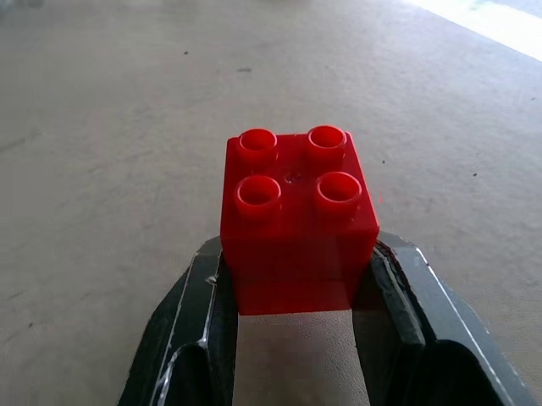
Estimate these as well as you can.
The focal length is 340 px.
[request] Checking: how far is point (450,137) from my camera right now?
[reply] 0.163 m
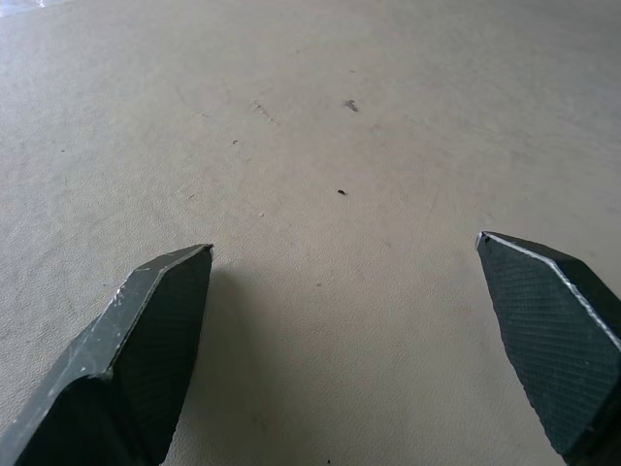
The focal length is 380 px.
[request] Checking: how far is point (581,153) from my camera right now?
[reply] 0.150 m
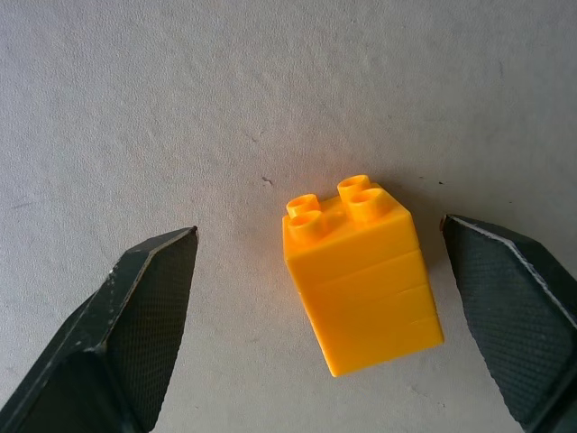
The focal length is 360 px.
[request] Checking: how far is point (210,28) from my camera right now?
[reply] 0.094 m
